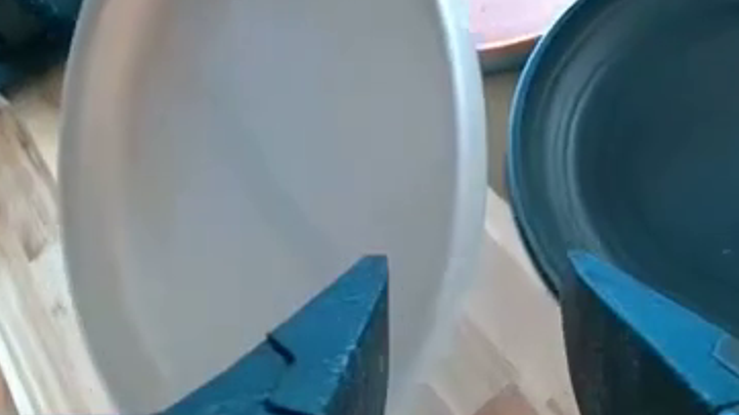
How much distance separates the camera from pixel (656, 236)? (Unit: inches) 9
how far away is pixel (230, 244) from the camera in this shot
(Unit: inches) 9
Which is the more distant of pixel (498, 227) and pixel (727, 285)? pixel (498, 227)
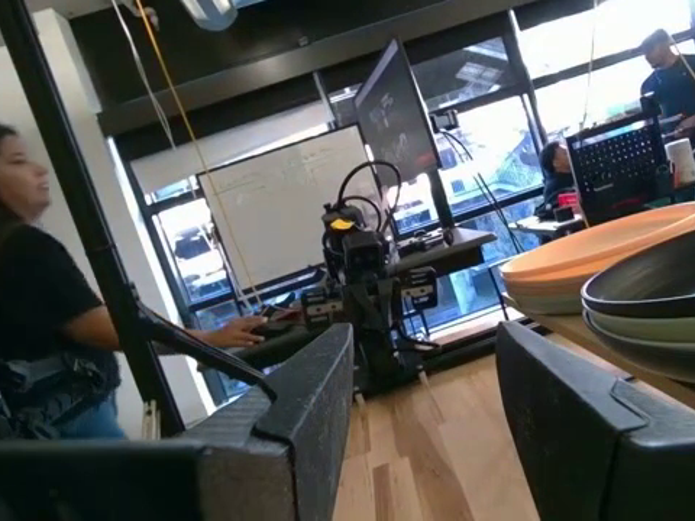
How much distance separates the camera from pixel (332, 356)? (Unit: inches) 3
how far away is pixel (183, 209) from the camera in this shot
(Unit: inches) 138
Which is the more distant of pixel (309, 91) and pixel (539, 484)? pixel (309, 91)
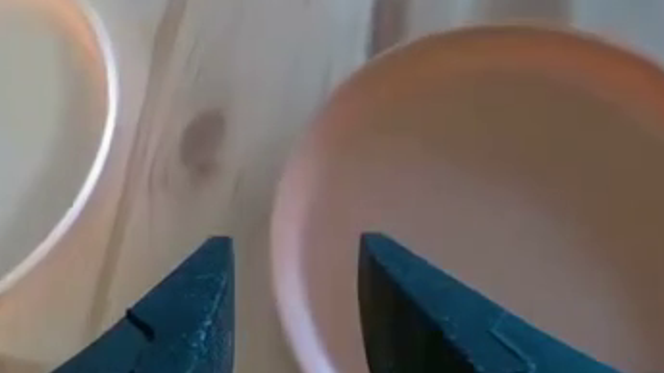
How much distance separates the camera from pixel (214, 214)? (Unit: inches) 10
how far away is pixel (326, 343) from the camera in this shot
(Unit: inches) 9
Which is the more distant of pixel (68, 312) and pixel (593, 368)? pixel (68, 312)
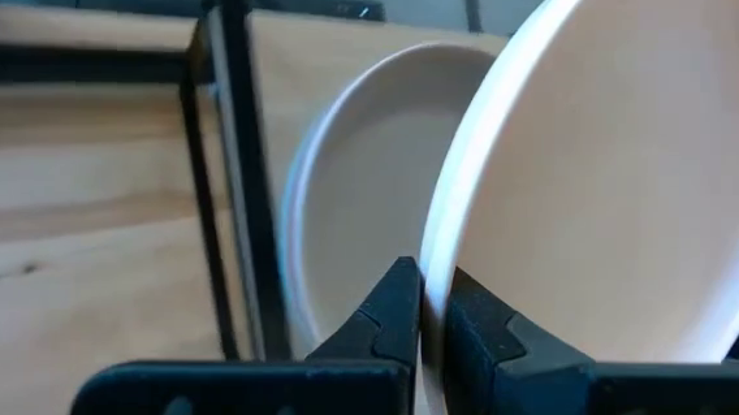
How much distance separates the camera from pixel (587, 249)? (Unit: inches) 5
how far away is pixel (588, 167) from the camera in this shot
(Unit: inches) 5
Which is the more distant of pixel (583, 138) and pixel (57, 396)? pixel (57, 396)
